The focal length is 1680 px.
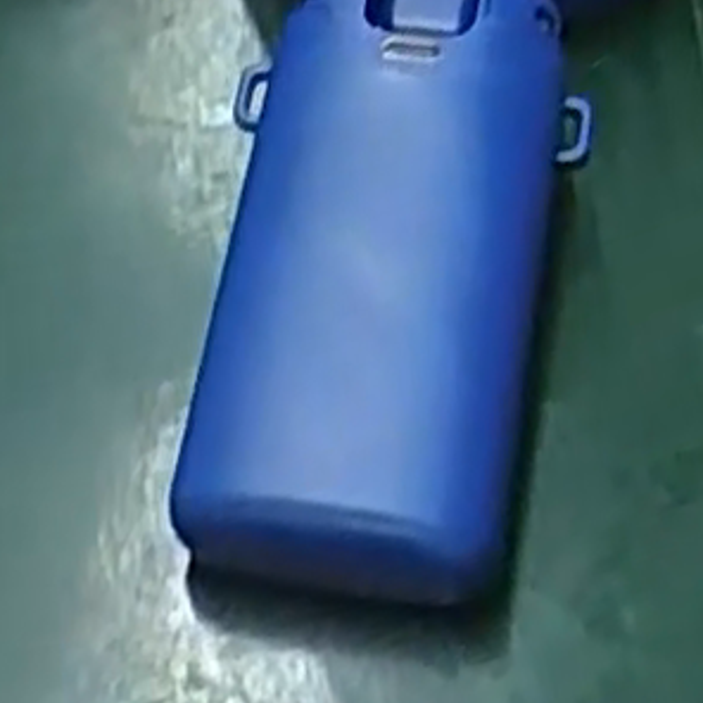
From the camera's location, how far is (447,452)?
0.221 metres

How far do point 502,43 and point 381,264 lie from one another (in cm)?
4.0

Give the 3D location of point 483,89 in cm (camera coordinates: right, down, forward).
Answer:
(1.9, -3.7, 23.8)

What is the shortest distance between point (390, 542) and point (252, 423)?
0.079 feet

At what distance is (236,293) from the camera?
23.6 centimetres

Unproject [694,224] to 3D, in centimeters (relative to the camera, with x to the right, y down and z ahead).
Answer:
(5.4, -2.0, 26.6)

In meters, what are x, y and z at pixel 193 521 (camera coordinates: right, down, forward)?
(-0.021, 0.023, 0.226)

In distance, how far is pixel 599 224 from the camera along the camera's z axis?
0.267 metres

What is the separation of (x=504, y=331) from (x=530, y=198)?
21 millimetres

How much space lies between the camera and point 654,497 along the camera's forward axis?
245 mm

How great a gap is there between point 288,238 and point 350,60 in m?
0.030

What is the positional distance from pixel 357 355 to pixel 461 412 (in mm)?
16

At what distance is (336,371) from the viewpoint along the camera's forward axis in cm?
22.6

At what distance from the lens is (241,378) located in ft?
0.748

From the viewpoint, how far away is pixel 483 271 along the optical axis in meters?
0.229

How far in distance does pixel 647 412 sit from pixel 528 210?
39 mm

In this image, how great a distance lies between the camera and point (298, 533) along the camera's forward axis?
0.222 m

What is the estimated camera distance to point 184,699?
23.2 cm
